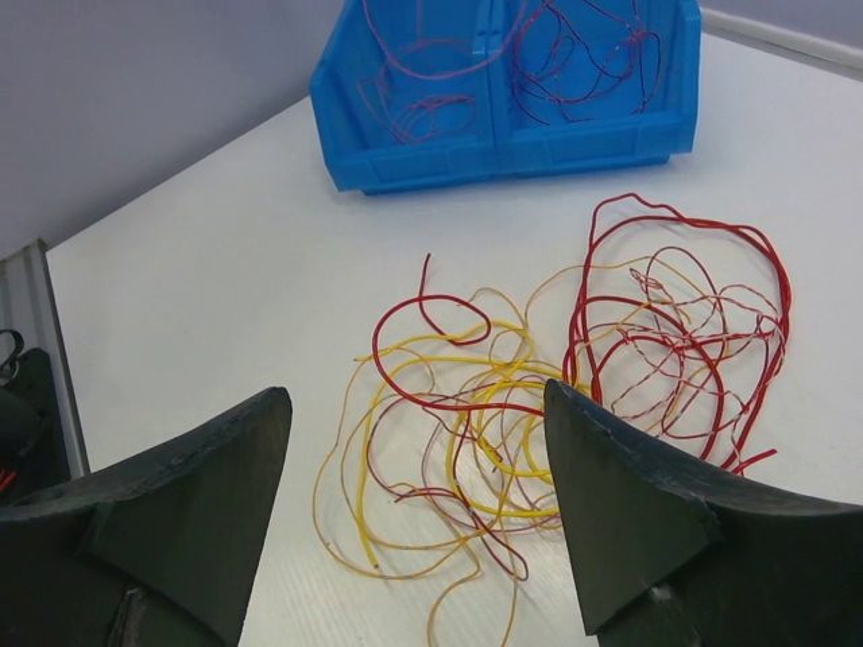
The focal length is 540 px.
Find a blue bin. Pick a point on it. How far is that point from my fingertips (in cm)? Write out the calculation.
Where the fingertips would meet: pixel (415, 396), depth ≈ 14.9 cm
Blue bin: pixel (460, 90), depth ≈ 57.8 cm
Ahead = object depth - fingertip depth = 57.8 - 14.9 = 42.9 cm
Right of the fingertips ≈ 3.4 cm
Down from the fingertips ≈ -27.6 cm
Total distance = √(ahead² + right² + down²) = √(42.9² + 3.4² + (-27.6)²) = 51.1 cm
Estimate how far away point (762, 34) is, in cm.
52.9
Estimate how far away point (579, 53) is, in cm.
56.6
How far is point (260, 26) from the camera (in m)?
0.608
